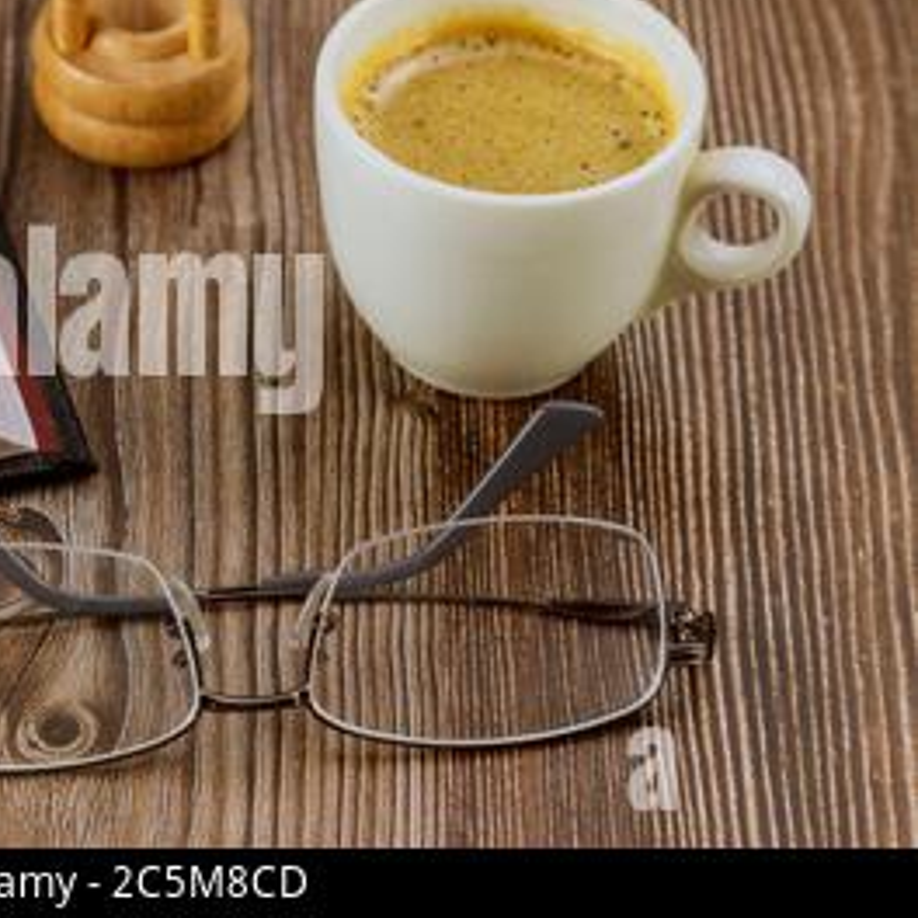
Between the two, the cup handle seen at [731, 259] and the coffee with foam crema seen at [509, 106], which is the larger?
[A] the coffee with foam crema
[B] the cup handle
[A]

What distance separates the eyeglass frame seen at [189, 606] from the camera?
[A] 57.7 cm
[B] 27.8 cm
[A]

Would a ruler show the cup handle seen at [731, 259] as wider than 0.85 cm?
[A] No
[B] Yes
[B]

